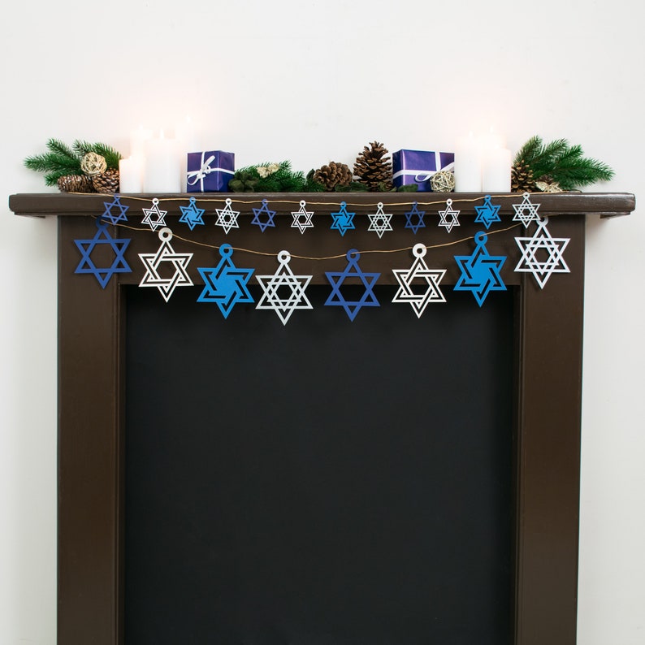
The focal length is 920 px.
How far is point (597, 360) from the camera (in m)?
1.94
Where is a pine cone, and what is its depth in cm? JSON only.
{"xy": [374, 167], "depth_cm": 184.6}
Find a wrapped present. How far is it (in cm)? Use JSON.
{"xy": [419, 166], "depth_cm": 183.4}
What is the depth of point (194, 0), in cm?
191.9
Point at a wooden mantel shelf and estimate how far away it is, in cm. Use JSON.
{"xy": [287, 201], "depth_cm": 179.7}
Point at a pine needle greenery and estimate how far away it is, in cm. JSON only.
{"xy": [561, 163], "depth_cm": 188.3}
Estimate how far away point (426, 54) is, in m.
1.92
